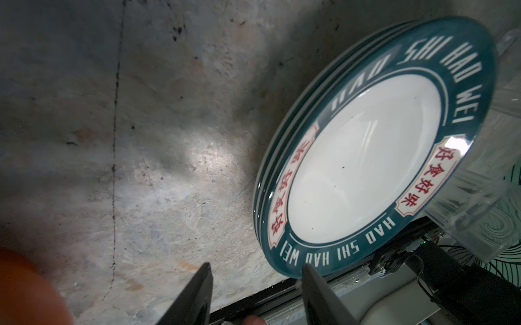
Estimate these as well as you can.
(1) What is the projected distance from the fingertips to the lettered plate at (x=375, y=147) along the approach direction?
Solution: 0.073 metres.
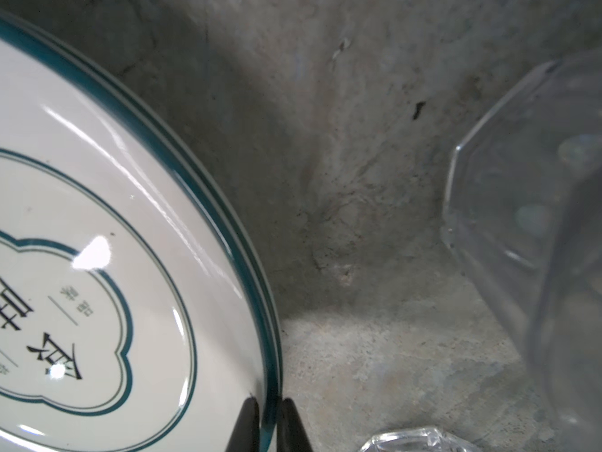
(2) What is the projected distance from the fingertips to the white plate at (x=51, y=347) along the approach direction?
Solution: 0.027 metres.
